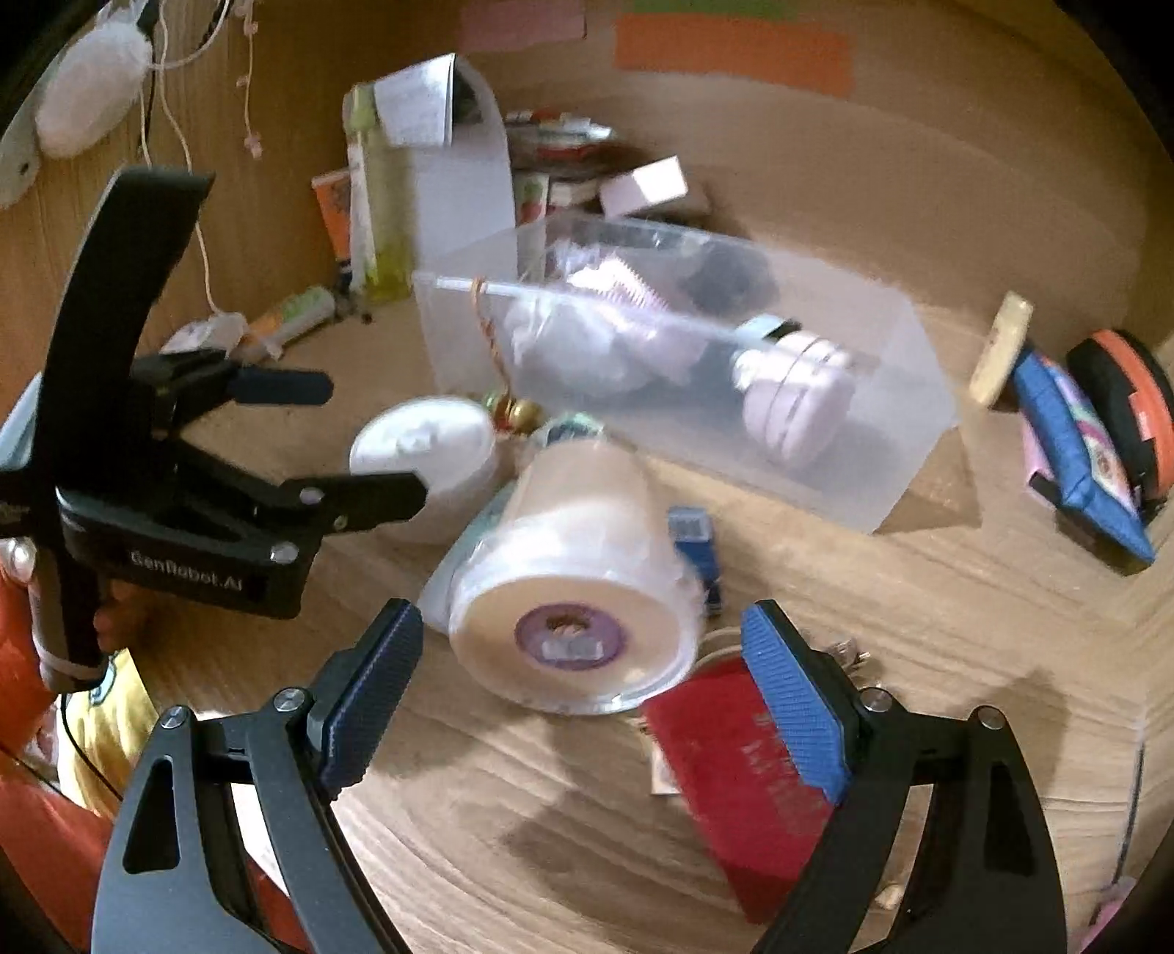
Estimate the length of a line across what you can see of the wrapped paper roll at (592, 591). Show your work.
Real span ~ 6.1 cm
Edges: (493, 528), (696, 658)
Span in the image = sqrt((696 - 493)**2 + (658 - 528)**2) = 241 px
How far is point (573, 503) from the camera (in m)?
0.115
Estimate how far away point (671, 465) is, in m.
0.214
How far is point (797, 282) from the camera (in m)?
0.255
